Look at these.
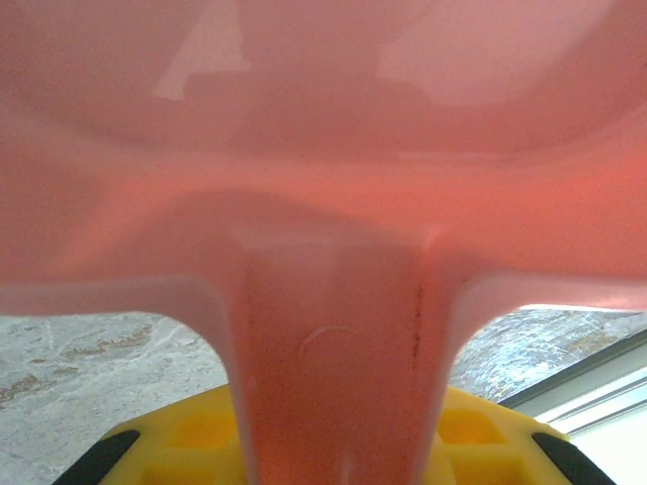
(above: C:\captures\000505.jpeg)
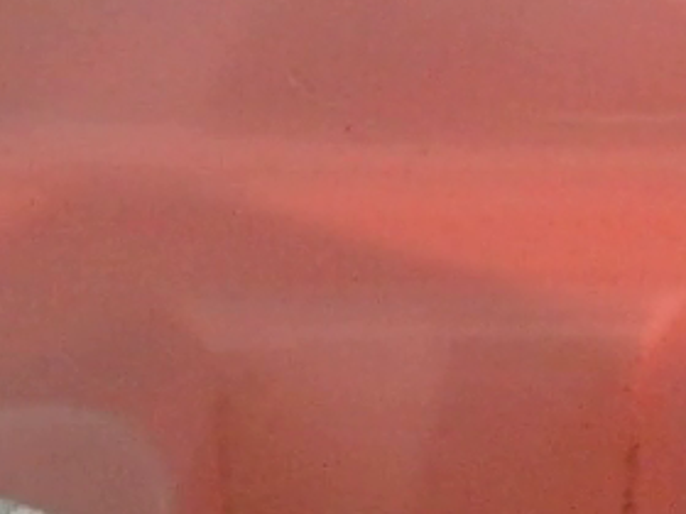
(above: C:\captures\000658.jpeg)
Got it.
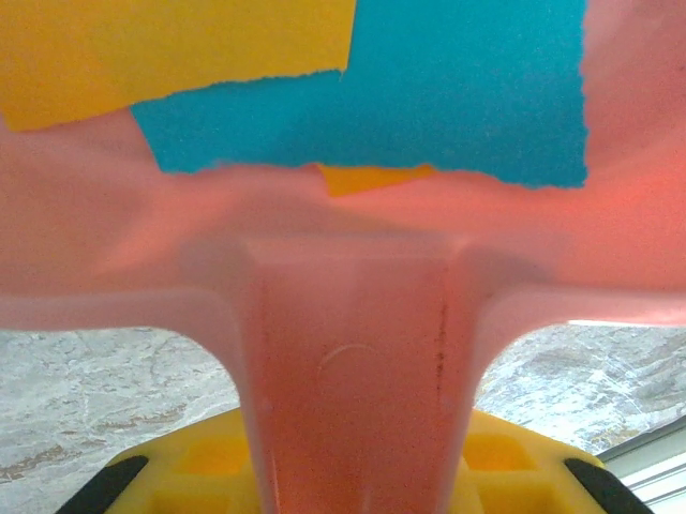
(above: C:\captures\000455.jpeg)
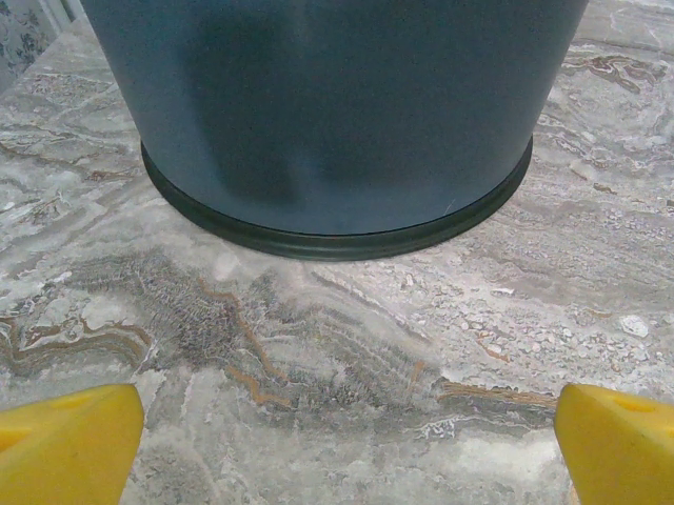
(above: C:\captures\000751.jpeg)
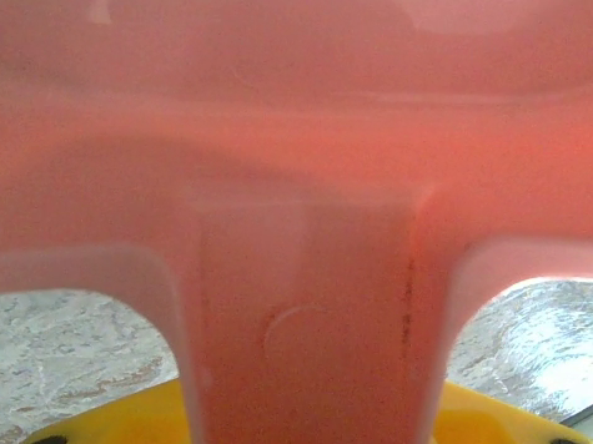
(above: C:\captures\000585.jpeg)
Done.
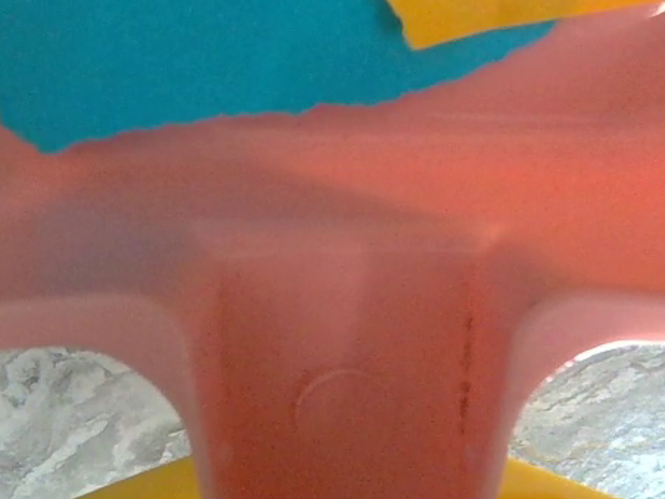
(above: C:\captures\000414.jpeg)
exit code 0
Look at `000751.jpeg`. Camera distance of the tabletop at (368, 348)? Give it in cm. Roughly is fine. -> ~16 centimeters
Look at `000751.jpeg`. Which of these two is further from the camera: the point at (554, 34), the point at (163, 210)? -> the point at (163, 210)
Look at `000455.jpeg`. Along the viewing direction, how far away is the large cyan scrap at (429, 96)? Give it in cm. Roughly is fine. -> ~6 centimeters
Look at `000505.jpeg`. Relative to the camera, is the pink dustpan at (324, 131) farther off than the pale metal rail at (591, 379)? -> nope
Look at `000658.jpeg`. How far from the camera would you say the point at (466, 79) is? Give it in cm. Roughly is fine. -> ~7 centimeters
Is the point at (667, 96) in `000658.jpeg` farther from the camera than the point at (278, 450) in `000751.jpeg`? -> nope
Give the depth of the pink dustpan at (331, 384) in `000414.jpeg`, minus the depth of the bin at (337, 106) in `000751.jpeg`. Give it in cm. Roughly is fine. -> -8 centimeters
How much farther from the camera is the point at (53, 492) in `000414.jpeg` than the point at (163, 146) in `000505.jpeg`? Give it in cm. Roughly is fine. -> 5 centimeters
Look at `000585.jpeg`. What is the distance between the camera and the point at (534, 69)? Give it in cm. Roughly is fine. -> ~9 centimeters
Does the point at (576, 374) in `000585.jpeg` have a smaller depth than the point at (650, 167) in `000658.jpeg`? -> nope
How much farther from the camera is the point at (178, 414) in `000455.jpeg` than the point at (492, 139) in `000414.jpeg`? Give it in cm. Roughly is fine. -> 8 centimeters
